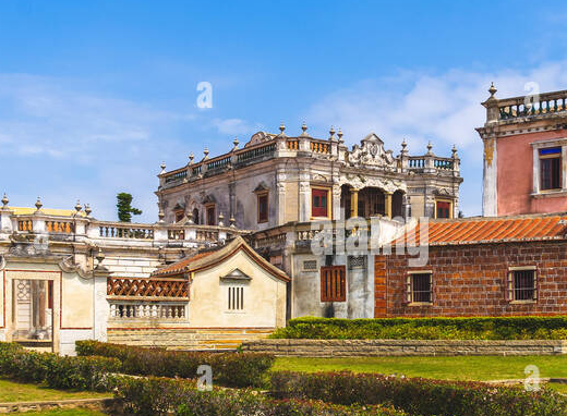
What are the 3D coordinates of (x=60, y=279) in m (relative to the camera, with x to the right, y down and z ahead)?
(-6.15, 2.06, 23.07)

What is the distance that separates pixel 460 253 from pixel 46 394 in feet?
55.0

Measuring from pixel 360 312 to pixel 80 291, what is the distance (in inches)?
417

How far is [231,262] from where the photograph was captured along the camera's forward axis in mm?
27734

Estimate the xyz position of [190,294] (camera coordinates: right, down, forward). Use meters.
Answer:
(-3.00, 2.89, 26.62)

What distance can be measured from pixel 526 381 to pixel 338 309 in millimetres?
15425

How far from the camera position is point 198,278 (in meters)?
27.1

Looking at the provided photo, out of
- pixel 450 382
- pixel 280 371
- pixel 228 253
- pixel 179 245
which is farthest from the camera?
pixel 179 245

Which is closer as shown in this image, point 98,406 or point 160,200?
point 98,406

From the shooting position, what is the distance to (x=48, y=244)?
34445 mm

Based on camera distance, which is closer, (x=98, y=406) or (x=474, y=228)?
(x=98, y=406)

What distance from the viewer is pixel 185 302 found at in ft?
86.4

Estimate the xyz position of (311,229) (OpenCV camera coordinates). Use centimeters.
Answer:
(112, 86, 3091)

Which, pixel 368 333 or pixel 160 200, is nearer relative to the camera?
pixel 368 333

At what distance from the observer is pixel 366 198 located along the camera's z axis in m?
47.3

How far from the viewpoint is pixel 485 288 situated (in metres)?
27.7

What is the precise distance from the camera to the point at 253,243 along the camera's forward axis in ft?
113

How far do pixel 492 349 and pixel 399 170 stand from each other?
27705mm

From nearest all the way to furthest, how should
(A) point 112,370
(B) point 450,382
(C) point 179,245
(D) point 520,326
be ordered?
(B) point 450,382, (A) point 112,370, (D) point 520,326, (C) point 179,245

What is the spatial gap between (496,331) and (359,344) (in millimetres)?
4156

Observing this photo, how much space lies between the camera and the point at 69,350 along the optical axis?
2254cm

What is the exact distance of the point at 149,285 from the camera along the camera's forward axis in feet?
84.7

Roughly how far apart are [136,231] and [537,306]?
63.7ft
